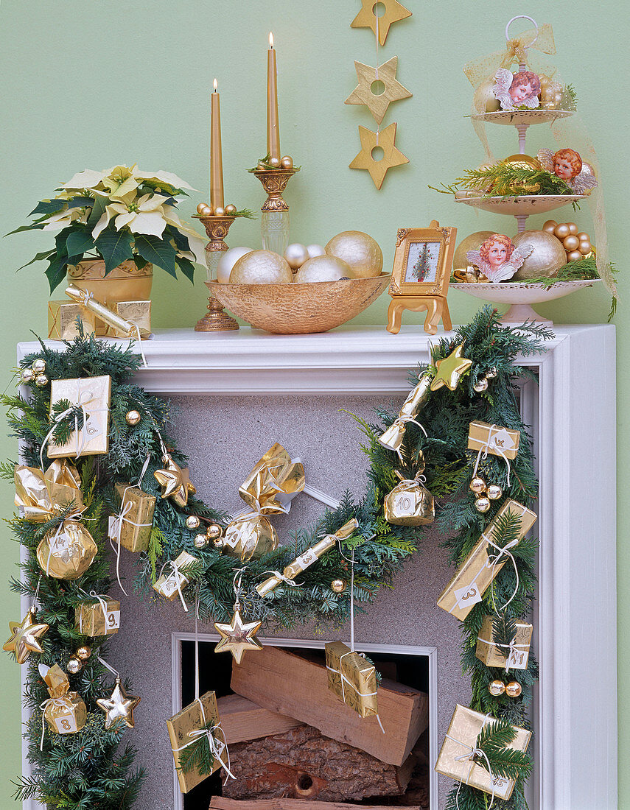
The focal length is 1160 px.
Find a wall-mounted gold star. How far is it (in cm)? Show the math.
Position in the image: (382, 97)
Edges: (365, 104), (397, 57)
Span in the image = √((397 − 365)² + (104 − 57)²) = 57 px
True span ≈ 10.9 cm
Depth = focal length × true span / span in the image = 1160 × 10.9 / 57 = 221.8 cm
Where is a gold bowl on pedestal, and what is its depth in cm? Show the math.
Position in the image: (300, 302)
Edges: (224, 305), (379, 294)
Span in the image = √((379 − 224)² + (305 − 294)²) = 155 px
True span ≈ 26.7 cm
Depth = focal length × true span / span in the image = 1160 × 26.7 / 155 = 199.8 cm
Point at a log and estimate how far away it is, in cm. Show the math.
Position in the image: (327, 710)
Edges: (233, 667), (419, 735)
Span in the image = √((419 − 233)² + (735 − 667)²) = 198 px
True span ≈ 37.1 cm
Depth = focal length × true span / span in the image = 1160 × 37.1 / 198 = 217.4 cm
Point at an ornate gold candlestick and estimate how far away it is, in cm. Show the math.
Position in the image: (211, 261)
Edges: (215, 331), (216, 216)
Span in the image = √((216 − 215)² + (331 − 216)²) = 115 px
True span ≈ 21.5 cm
Depth = focal length × true span / span in the image = 1160 × 21.5 / 115 = 216.9 cm
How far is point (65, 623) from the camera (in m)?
2.049
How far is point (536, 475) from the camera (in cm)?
192.0
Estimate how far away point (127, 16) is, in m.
2.294
